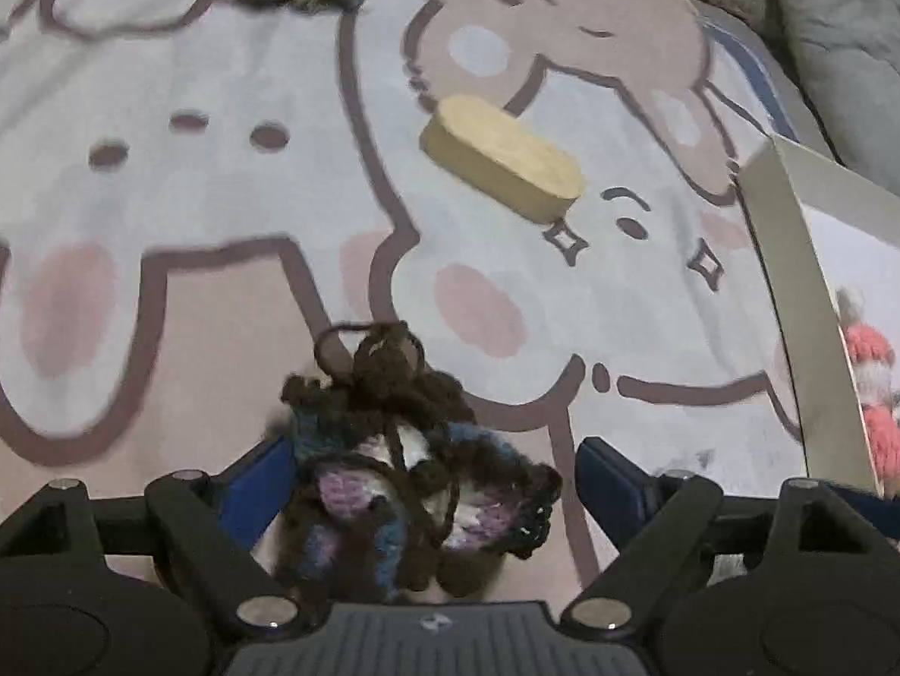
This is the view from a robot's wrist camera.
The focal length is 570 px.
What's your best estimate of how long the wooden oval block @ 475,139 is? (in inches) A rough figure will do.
3 in

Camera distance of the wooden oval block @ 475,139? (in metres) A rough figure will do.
0.28 m

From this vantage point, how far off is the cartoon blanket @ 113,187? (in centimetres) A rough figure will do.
22 cm

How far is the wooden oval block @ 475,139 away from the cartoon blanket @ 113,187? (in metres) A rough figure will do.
0.18 m

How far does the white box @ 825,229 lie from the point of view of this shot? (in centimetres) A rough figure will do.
39 cm

